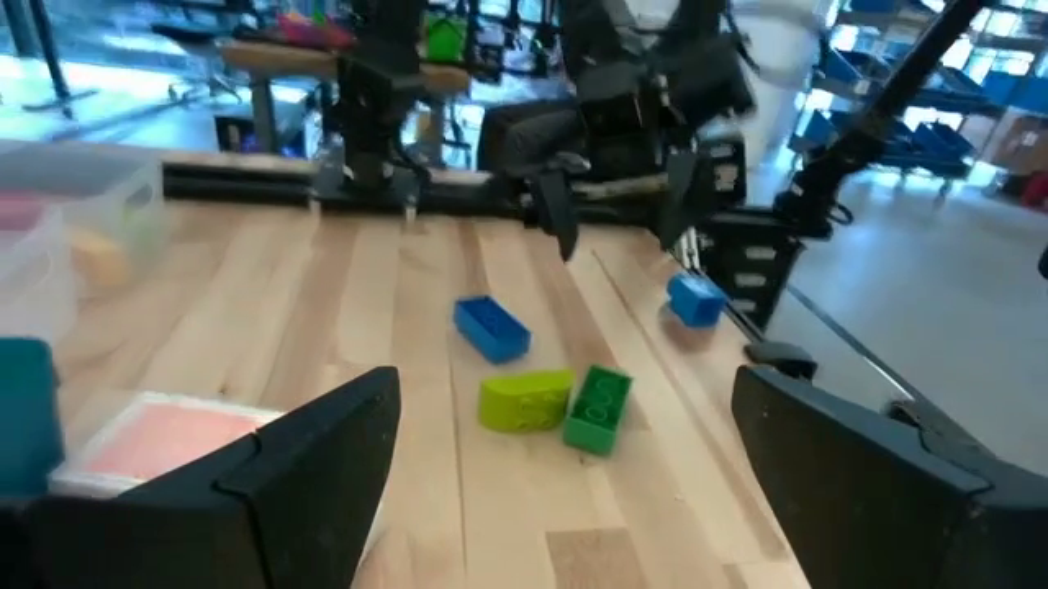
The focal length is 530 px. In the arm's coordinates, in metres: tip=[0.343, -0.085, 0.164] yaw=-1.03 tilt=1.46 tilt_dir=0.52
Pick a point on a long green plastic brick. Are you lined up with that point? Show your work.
Long green plastic brick: pixel (595, 418)
Where the gripper would land if lowered straight down: below the picture
Offset right in the picture ~ 0.050 m
Offset up in the picture ~ 0.177 m
Picture right, in the arm's axes = (cos(yaw), sin(yaw)) = (cos(-1.03), sin(-1.03)) = (0.515, -0.857)
Picture up, in the arm's axes = (-sin(yaw), cos(yaw)) = (0.857, 0.515)
Move = offset right * picture right + offset up * picture up = 0.050 * (0.515, -0.857) + 0.177 * (0.857, 0.515) = (0.177, 0.048) m
New position = tip + move = (0.343, -0.085) + (0.177, 0.048) = (0.520, -0.037) m
Length of the move = sqrt(0.177**2 + 0.048**2) = 0.183 m
Lined up (within 0.02 m)? 0.183 >= 0.02, so no
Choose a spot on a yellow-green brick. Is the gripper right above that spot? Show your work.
Yellow-green brick: pixel (521, 403)
Where the gripper would land if lowered straight down: below the picture
Offset right in the picture ~ 0.004 m
Offset up in the picture ~ 0.181 m
Picture right, in the arm's axes = (cos(yaw), sin(yaw)) = (cos(-1.03), sin(-1.03)) = (0.515, -0.857)
Picture up, in the arm's axes = (-sin(yaw), cos(yaw)) = (0.857, 0.515)
Move = offset right * picture right + offset up * picture up = 0.004 * (0.515, -0.857) + 0.181 * (0.857, 0.515) = (0.157, 0.090) m
New position = tip + move = (0.343, -0.085) + (0.157, 0.090) = (0.500, 0.005) m
Length of the move = sqrt(0.157**2 + 0.090**2) = 0.181 m
Lined up (within 0.02 m)? 0.181 >= 0.02, so no
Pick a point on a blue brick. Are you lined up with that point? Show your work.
Blue brick: pixel (493, 329)
Where the gripper would land if lowered straight down: below the picture
Offset right in the picture ~ -0.019 m
Offset up in the picture ~ 0.265 m
Picture right, in the arm's axes = (cos(yaw), sin(yaw)) = (cos(-1.03), sin(-1.03)) = (0.515, -0.857)
Picture up, in the arm's axes = (-sin(yaw), cos(yaw)) = (0.857, 0.515)
Move = offset right * picture right + offset up * picture up = -0.019 * (0.515, -0.857) + 0.265 * (0.857, 0.515) = (0.217, 0.153) m
New position = tip + move = (0.343, -0.085) + (0.217, 0.153) = (0.560, 0.068) m
Length of the move = sqrt(0.217**2 + 0.153**2) = 0.266 m
Lined up (within 0.02 m)? 0.266 >= 0.02, so no
